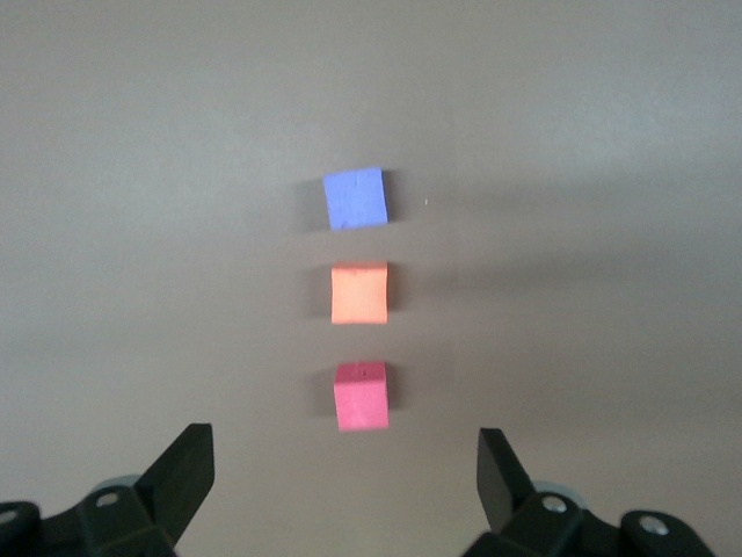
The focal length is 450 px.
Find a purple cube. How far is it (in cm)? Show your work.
Position in the image: (354, 197)
Endpoints: (327, 203), (385, 195)
Span in the image = √((385 − 327)² + (203 − 195)²) = 59 px
Physical span ≈ 6.1 cm
Depth = focal length × physical span ÷ span in the image = 450 × 6.1 ÷ 59 = 46.5 cm
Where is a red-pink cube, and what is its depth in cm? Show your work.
Position in the image: (361, 397)
Endpoints: (359, 362), (363, 429)
Span in the image = √((363 − 359)² + (429 − 362)²) = 67 px
Physical span ≈ 8.2 cm
Depth = focal length × physical span ÷ span in the image = 450 × 8.2 ÷ 67 = 55.1 cm
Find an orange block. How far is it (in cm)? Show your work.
Position in the image: (358, 294)
Endpoints: (359, 263), (359, 323)
Span in the image = 323 − 263 = 60 px
Physical span ≈ 6.6 cm
Depth = focal length × physical span ÷ span in the image = 450 × 6.6 ÷ 60 = 49.5 cm
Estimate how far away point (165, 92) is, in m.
0.509
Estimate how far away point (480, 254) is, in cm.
54.6
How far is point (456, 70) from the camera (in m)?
0.502
